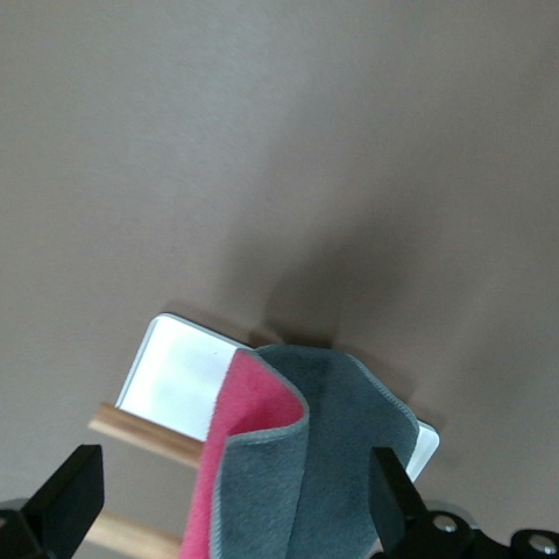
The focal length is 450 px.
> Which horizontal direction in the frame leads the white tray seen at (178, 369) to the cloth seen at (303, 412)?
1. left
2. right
2
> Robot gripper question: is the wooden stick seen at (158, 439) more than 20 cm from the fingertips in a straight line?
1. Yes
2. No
2
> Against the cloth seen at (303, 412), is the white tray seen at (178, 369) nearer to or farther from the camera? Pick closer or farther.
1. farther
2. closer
1
